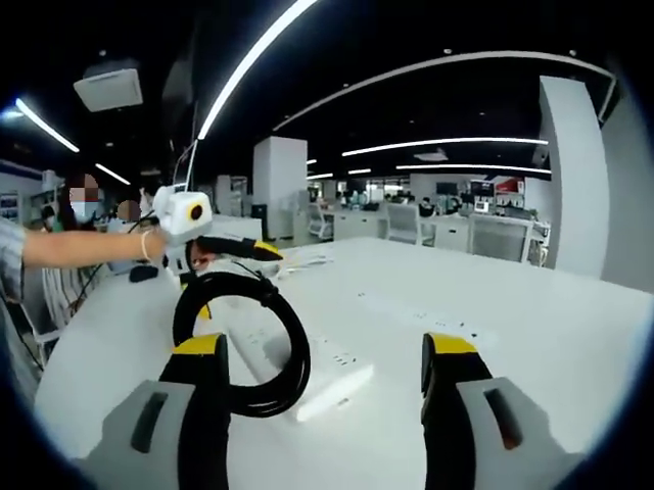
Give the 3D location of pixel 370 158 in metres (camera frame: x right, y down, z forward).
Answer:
(1.085, -2.103, 4.963)

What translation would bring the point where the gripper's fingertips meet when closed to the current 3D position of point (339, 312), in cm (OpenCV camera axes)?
(1.1, 6.2, 22.6)

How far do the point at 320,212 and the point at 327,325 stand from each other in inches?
123.16

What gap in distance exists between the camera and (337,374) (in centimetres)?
19.4

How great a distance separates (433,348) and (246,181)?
19.625 ft

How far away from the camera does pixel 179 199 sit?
246mm

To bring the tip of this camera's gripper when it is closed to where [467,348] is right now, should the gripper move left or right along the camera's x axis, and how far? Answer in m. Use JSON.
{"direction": "right", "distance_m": 0.064}

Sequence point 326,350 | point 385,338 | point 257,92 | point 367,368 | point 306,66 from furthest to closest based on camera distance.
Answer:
1. point 257,92
2. point 306,66
3. point 385,338
4. point 326,350
5. point 367,368

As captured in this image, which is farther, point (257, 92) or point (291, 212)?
point (291, 212)

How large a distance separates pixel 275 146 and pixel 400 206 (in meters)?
3.342

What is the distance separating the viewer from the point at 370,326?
31.2 centimetres

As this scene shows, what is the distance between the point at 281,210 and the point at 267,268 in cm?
411.8

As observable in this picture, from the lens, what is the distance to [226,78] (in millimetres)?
2006

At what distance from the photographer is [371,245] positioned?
89.6 cm

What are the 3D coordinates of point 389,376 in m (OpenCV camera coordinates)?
(0.071, 0.149, 0.202)

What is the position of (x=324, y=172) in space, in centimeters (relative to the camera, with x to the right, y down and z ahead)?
(-5.2, -186.3, 538.0)

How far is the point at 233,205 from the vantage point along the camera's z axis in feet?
17.588

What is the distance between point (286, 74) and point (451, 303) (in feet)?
10.515

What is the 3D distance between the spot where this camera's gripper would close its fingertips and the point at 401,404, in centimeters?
12.3

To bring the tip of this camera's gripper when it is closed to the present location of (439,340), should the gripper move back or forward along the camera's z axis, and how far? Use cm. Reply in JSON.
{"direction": "back", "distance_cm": 2.8}

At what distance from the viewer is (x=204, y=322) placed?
0.301m

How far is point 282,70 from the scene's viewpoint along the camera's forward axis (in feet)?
7.144

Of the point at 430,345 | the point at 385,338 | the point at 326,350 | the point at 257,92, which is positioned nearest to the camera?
the point at 430,345

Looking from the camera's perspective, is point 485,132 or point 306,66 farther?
point 485,132

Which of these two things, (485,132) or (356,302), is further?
(485,132)

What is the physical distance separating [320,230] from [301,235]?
0.625 m

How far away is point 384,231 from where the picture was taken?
8.304ft
